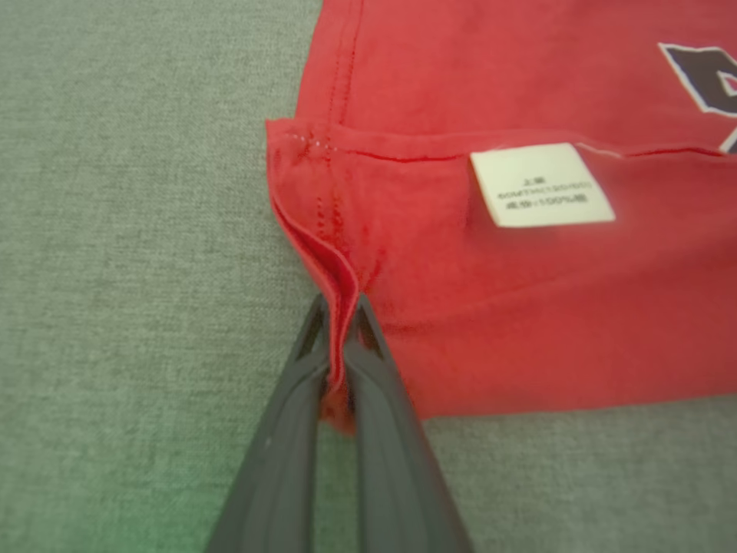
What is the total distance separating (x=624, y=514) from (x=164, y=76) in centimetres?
18.9

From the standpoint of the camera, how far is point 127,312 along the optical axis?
93mm

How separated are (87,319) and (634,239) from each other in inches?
6.13

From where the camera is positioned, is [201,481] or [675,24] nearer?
[201,481]

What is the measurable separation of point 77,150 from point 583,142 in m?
0.163

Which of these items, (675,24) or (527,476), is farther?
(675,24)

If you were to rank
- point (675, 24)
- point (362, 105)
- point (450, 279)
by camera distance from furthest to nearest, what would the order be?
1. point (675, 24)
2. point (362, 105)
3. point (450, 279)

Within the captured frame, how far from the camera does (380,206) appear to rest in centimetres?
11.1

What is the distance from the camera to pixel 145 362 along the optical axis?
9.0 centimetres

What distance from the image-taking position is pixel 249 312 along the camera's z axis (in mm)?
97

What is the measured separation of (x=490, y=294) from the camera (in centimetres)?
10.3

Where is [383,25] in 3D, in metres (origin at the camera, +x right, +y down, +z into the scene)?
(0.006, -0.096, 0.144)

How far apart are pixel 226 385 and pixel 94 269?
0.051 m

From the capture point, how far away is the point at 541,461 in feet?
0.312

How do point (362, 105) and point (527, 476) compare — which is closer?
point (527, 476)

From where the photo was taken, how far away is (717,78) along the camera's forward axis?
5.85 inches

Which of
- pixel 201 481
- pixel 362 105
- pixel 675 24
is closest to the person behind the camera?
pixel 201 481

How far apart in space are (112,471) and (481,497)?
90 mm

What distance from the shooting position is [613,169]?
121 millimetres

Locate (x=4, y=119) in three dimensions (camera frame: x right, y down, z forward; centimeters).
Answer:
(-12.5, -5.5, 11.3)

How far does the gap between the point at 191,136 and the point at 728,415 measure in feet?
0.574

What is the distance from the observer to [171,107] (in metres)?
0.118

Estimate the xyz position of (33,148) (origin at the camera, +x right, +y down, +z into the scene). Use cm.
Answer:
(-10.9, -4.2, 10.9)
